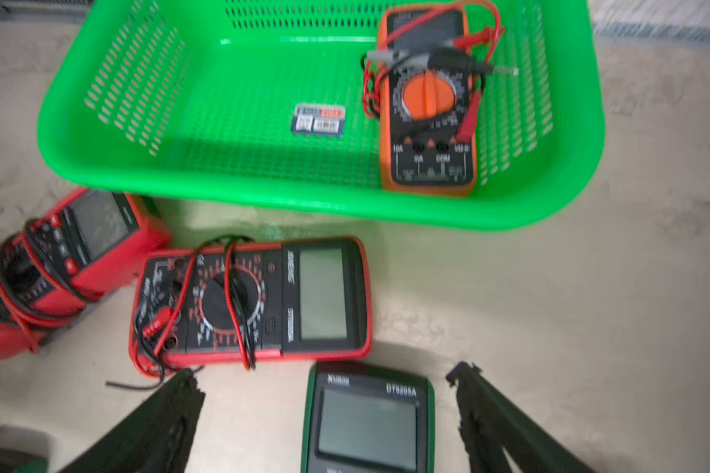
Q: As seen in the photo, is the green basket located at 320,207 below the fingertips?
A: no
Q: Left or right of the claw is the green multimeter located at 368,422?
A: right
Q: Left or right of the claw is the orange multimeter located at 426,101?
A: right
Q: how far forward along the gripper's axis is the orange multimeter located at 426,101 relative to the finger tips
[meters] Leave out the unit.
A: 0.18
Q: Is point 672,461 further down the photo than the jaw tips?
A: yes
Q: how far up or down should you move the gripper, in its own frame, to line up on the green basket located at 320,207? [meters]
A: 0.03 up
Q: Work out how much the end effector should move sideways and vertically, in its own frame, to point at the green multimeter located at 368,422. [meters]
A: 0.03 right / 0.10 down
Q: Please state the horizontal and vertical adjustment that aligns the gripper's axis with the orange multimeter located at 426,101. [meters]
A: 0.08 right / 0.08 up
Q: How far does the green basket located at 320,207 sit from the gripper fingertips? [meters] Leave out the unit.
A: 0.09
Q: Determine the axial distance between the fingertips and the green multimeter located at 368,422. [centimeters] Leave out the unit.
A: 5
